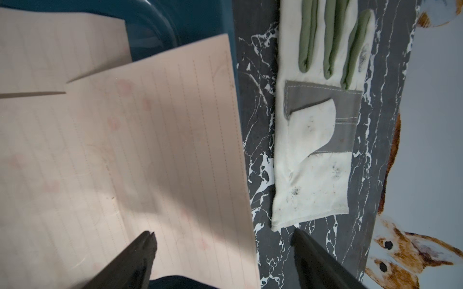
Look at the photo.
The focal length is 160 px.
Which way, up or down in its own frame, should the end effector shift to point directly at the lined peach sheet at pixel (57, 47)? up
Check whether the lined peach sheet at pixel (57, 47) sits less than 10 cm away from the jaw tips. no
